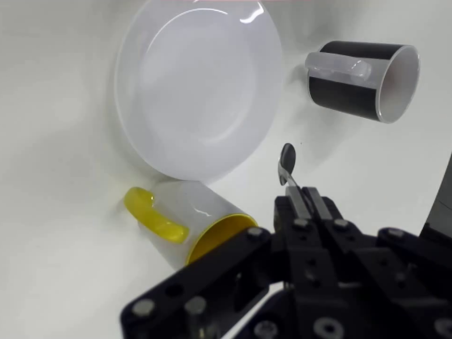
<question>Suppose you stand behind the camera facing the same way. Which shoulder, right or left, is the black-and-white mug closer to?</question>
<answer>right</answer>
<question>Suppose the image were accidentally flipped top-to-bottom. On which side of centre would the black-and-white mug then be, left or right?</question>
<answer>right</answer>
